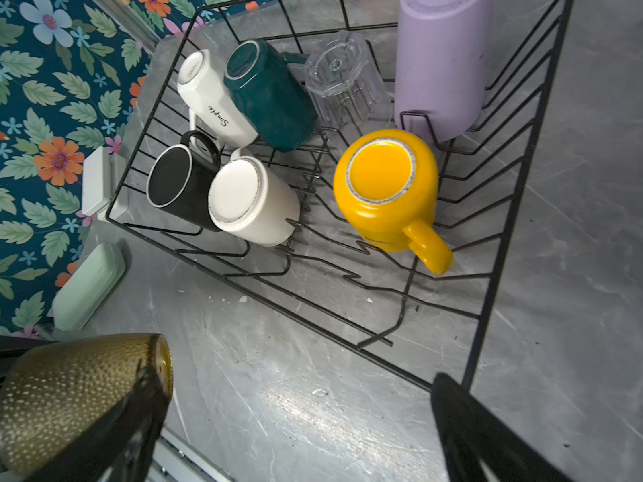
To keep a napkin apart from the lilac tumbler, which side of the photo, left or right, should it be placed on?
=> left
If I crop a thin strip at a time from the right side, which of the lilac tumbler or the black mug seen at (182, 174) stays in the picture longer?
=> the black mug
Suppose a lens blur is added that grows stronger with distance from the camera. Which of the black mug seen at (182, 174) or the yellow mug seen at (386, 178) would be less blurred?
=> the yellow mug
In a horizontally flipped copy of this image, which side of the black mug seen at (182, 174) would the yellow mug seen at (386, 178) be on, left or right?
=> left
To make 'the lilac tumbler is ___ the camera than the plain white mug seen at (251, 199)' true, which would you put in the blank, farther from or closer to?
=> closer to
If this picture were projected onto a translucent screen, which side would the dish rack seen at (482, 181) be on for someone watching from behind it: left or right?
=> left
